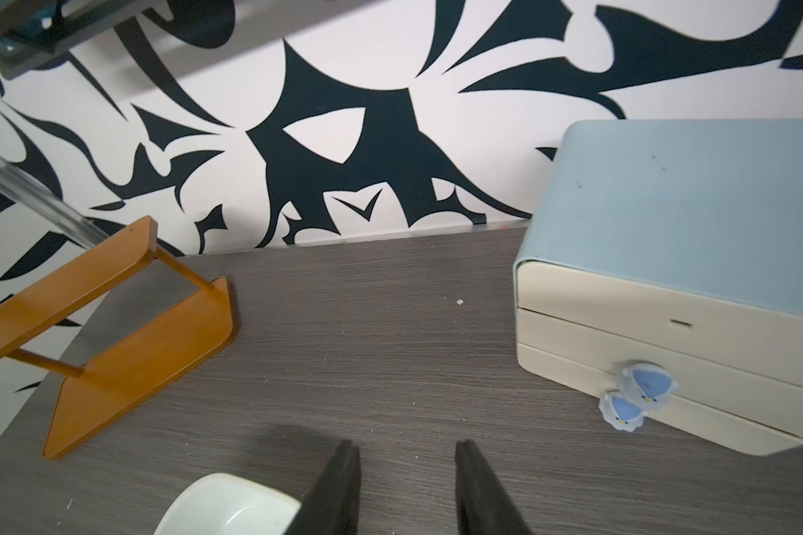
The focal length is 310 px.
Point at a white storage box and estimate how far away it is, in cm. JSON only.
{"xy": [694, 261], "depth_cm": 15.7}
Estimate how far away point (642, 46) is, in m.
0.280
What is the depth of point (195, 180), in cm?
48.9
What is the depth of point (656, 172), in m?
0.197
